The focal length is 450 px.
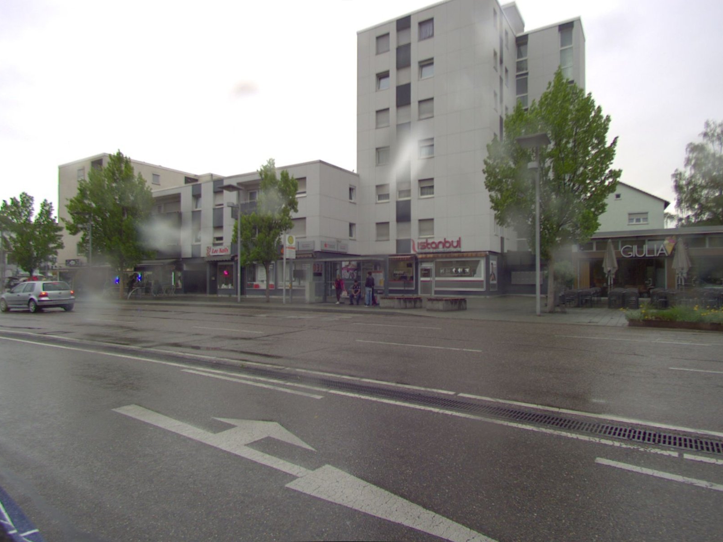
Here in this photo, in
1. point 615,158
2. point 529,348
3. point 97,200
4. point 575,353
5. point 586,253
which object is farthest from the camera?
point 97,200

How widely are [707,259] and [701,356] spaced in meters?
25.7

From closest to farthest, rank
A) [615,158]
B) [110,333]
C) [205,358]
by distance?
[110,333] < [615,158] < [205,358]

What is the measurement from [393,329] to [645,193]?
53006 millimetres

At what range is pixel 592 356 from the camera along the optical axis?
323 inches

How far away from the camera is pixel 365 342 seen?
1028cm

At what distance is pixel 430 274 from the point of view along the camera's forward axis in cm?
3133

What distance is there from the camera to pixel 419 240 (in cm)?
3185

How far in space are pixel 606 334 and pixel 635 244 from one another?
20595 millimetres

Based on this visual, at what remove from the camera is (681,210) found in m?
62.1

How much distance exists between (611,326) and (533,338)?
367 cm

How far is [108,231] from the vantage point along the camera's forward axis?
34.3m

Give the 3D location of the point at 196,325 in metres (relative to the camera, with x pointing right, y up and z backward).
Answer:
(-5.27, -1.70, -14.22)

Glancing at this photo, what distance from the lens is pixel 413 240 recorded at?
3199 centimetres

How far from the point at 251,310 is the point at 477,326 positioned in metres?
11.3

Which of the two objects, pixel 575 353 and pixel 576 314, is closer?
pixel 575 353

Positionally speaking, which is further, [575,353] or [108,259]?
[108,259]

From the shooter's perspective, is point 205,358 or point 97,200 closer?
point 97,200

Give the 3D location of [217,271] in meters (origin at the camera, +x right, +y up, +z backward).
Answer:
(-11.85, -0.02, -36.75)

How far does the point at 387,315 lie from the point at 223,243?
2187 cm

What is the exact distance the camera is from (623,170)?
1695 cm

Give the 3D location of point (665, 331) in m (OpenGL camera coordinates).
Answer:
(7.68, -1.48, -11.62)

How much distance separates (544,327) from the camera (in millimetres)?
12783
